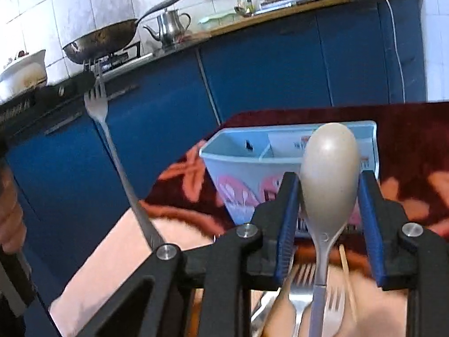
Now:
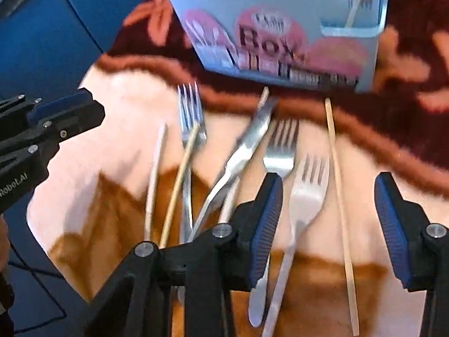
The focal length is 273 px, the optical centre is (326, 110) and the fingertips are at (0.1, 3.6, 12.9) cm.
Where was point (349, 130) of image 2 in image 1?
[361, 267]
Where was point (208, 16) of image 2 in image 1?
[238, 181]
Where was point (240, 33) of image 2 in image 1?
[264, 195]
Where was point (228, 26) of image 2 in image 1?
[255, 190]
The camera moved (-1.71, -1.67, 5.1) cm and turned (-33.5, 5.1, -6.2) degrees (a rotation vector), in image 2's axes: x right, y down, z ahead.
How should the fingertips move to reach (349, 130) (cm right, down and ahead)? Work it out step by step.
Match in image 1: (361, 267)
Lens distortion: too large to triangulate
Depth: about 22.6 cm
Right of the camera = (x - centre x) * depth / focal length = (349 - 326) * 22.6 / 273 = 1.9 cm
Down from the camera = (y - centre y) * depth / focal length = (130 - 110) * 22.6 / 273 = 1.7 cm
From the fingertips = (right, down, depth) - fingertips = (1.9, 1.7, 22.6) - (0.1, 3.6, 12.9) = (1.8, -1.9, 9.7) cm
Between the fingers? no
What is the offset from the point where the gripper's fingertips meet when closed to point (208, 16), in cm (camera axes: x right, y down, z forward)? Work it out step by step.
Match in image 1: (238, 181)
Lens distortion: too large to triangulate
Depth: about 20.3 cm
Right of the camera: about -9.9 cm
Down from the camera: about -7.9 cm
From the fingertips = (right, down, depth) - fingertips = (-9.9, -7.9, 20.3) - (0.1, 3.6, 12.9) = (-10.0, -11.5, 7.4) cm
Between the fingers? no
